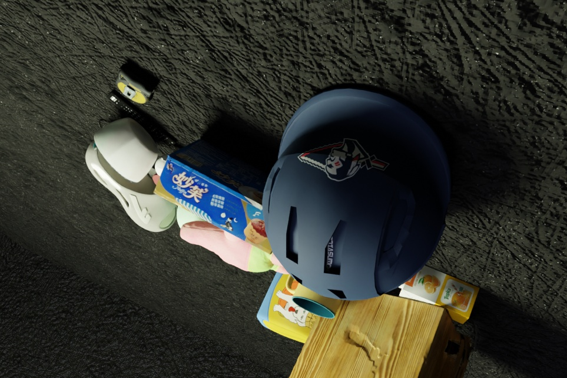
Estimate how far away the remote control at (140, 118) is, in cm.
96.0
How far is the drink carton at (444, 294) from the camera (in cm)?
93.5
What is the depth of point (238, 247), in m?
1.012
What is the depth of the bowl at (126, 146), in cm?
97.1
